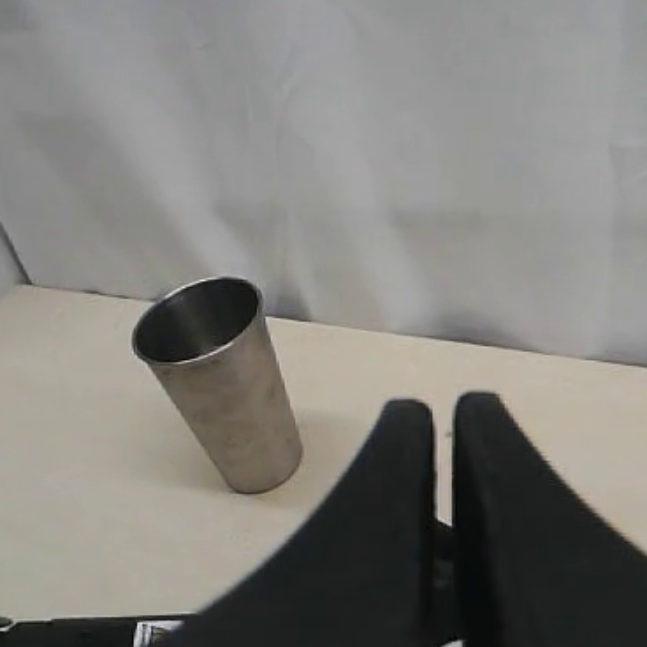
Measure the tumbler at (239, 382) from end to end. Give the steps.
Actual size ≈ 16.1 cm
Edges: (176, 292), (298, 466)
Size in the image = √((298 − 176)² + (466 − 292)²) = 213 px
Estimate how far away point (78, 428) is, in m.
0.75
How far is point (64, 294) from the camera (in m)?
0.94
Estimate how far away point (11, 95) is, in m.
0.78
